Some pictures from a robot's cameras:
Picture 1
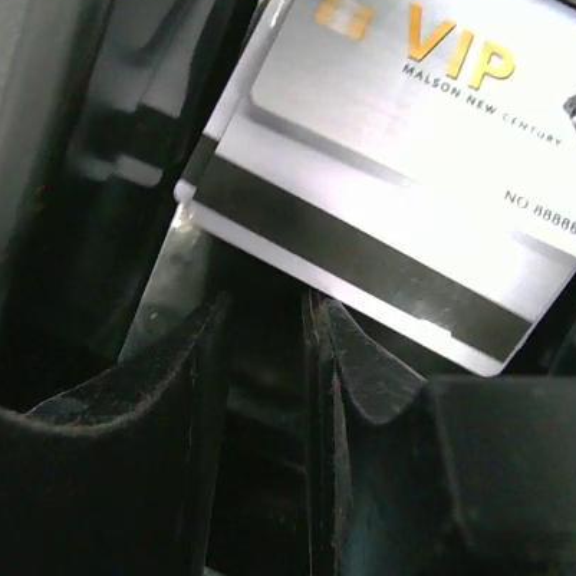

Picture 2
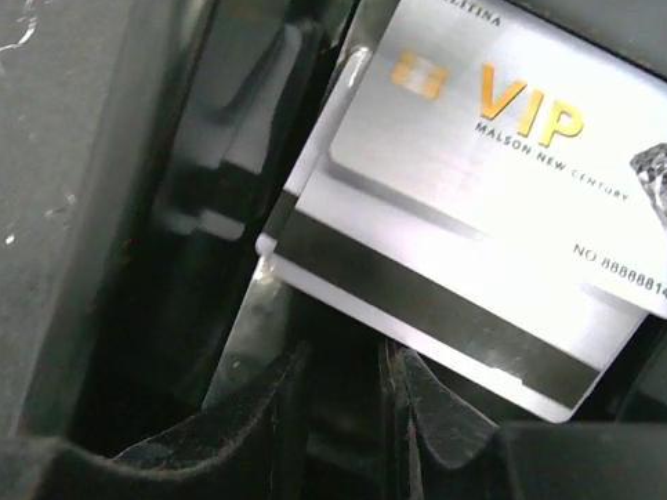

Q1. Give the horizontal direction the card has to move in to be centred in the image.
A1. left

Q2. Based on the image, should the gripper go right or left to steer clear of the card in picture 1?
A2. left

